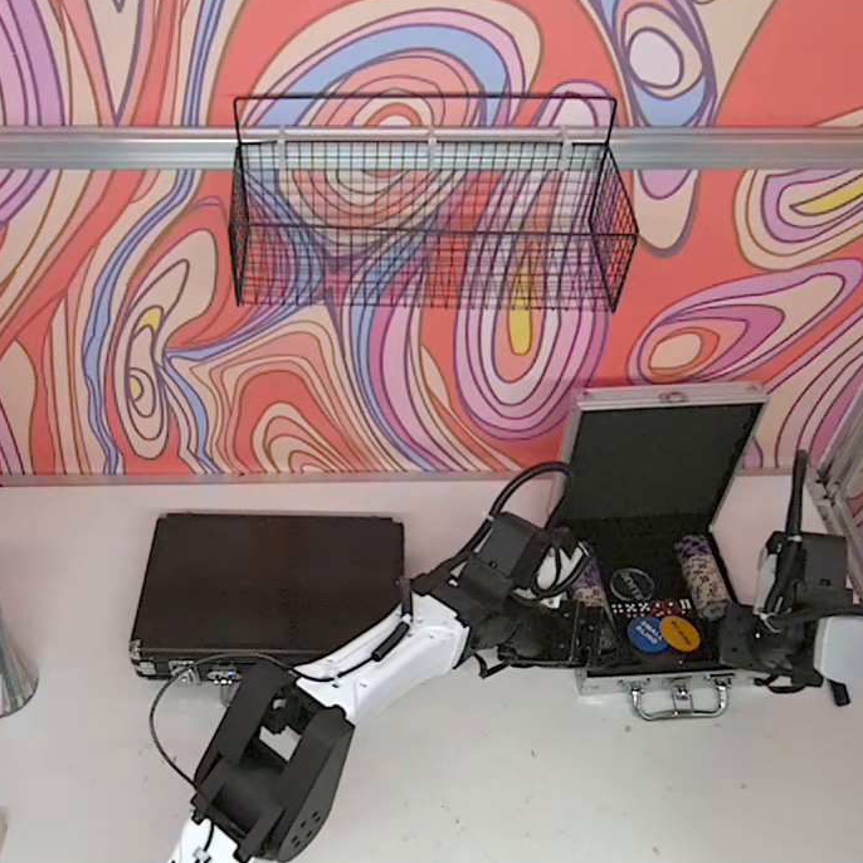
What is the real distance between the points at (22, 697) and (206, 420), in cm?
41.7
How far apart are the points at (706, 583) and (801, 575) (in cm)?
22.5
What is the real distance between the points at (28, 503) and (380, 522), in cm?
49.9
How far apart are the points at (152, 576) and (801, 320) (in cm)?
81.5
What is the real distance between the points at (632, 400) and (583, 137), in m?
0.26
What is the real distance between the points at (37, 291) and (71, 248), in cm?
7.4
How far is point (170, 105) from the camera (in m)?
0.90
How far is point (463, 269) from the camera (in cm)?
104.1
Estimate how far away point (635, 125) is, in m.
0.92
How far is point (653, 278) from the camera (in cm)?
103.5
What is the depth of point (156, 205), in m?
0.97
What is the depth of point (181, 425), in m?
1.20
